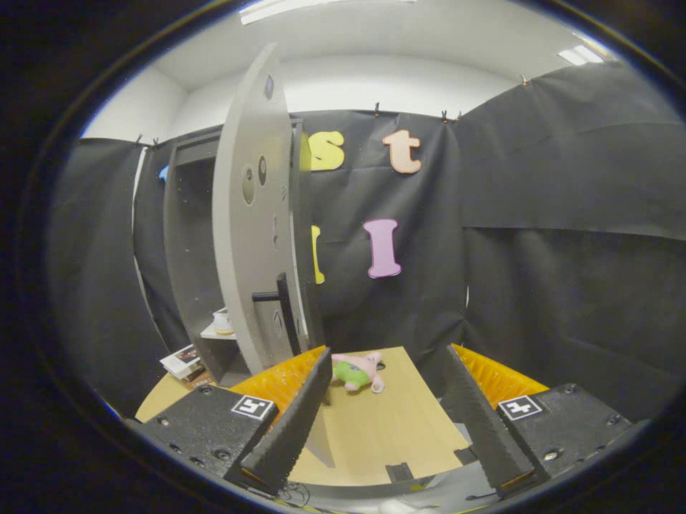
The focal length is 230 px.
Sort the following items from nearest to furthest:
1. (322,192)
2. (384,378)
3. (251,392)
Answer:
1. (251,392)
2. (384,378)
3. (322,192)

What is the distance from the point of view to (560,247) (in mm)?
491

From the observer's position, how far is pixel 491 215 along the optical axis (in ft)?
2.65

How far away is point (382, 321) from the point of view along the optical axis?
3.820 feet

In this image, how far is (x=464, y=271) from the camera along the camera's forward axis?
1.05m

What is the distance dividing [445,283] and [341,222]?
626 millimetres

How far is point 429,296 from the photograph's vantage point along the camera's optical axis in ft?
3.63

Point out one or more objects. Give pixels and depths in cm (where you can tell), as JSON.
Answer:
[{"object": "cabinet door", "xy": [253, 228]}, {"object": "small pink-and-green shoe", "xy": [359, 371], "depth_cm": 74.6}, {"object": "pale wooden tabletop", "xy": [392, 428], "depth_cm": 48.5}]

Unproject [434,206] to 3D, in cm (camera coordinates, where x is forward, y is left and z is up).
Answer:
(105.2, -44.2, 29.0)

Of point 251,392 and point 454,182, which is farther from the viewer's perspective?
point 454,182

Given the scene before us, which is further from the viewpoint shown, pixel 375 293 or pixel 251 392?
pixel 375 293

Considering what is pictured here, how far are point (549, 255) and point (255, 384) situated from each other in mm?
865

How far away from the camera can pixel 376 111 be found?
38.83 inches

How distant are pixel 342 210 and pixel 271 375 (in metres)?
1.04

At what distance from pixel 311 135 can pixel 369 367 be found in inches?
49.72

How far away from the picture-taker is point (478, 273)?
3.116 feet

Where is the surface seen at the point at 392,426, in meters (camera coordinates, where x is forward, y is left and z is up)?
(0.495, -0.115, -0.589)

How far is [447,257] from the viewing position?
41.73 inches
